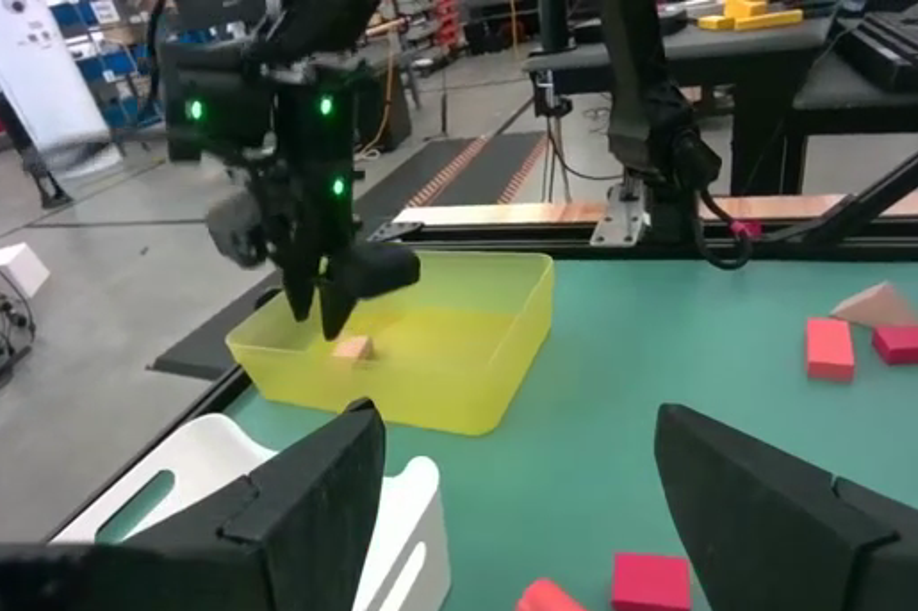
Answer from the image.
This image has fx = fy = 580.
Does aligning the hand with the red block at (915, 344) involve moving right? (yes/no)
yes
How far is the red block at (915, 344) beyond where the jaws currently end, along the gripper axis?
29.7 cm
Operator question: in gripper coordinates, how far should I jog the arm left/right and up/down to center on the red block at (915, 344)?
right: 31.8 cm and down: 10.2 cm
